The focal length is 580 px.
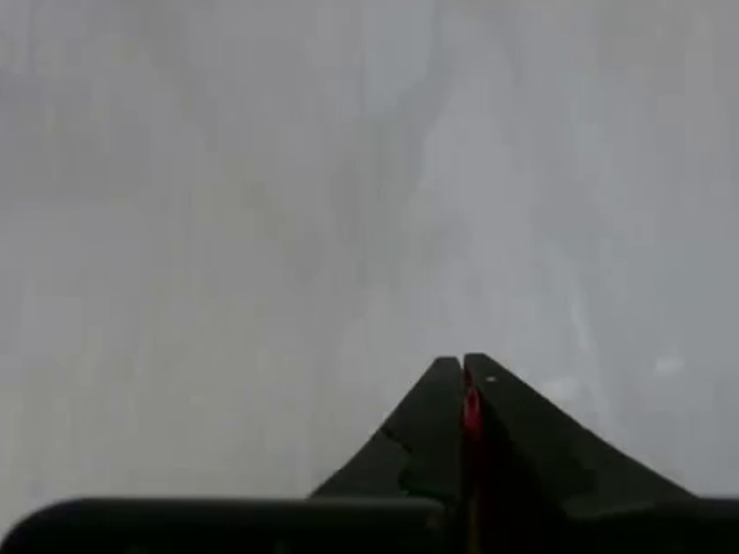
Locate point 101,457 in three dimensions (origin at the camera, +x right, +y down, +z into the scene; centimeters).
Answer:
(-9.5, 6.4, 21.1)

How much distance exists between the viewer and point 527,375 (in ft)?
0.645

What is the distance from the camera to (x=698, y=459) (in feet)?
0.588

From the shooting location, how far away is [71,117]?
0.263 meters

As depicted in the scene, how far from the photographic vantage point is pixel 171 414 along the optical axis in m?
0.212

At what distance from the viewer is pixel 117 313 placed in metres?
0.228

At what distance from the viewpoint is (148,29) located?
0.275 m

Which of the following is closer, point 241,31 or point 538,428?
point 538,428

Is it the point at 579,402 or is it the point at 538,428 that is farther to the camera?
the point at 579,402

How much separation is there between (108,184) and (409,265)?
132 millimetres

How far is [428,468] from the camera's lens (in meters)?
0.064

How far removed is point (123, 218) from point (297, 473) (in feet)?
0.412

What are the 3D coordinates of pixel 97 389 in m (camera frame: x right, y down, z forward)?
(-0.100, 0.041, 0.219)

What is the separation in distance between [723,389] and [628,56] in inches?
5.30

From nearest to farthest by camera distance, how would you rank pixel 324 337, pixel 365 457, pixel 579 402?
pixel 365 457, pixel 579 402, pixel 324 337

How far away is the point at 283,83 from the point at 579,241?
14.0 centimetres

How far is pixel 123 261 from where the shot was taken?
23.5cm

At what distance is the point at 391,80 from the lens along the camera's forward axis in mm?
244

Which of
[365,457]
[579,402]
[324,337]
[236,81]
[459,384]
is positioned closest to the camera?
[365,457]

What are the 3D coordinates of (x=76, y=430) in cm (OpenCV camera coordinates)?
(-10.6, 5.6, 21.5)

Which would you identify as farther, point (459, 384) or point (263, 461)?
point (263, 461)

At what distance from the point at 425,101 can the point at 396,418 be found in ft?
0.607

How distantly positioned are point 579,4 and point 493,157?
8.2 centimetres
